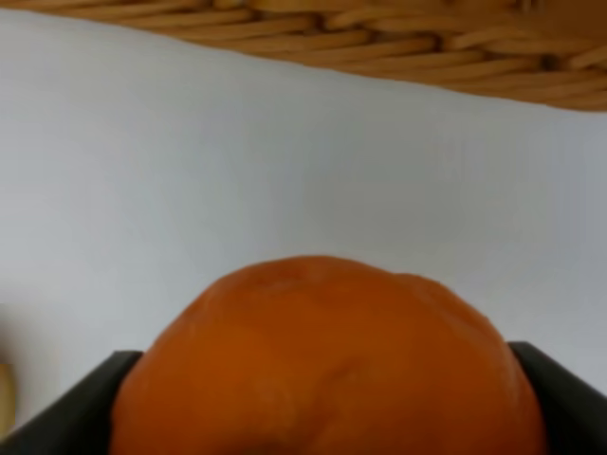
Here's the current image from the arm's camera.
1. What's the camera depth reading for the spot at pixel column 488, row 281 in m? Roughly is fine. Format: JSON
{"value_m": 0.21}
2. Estimate the distance between the camera and the spot at pixel column 21, row 344. (in m) Roughly is fine. Format: JSON
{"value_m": 0.21}
3. What is the depth separation between the spot at pixel column 349, row 396 and the spot at pixel column 384, row 192, the farther of the two in m? Roughly is fine. Format: JSON
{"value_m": 0.12}
4. Does the camera see the spot at pixel column 481, row 55 at a greater distance than the spot at pixel column 475, row 403? Format: JSON
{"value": true}
5. What is the true 3D distance from the spot at pixel column 384, row 192 to the spot at pixel column 445, row 184 in m? Roughly is fine. Format: JSON
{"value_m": 0.02}
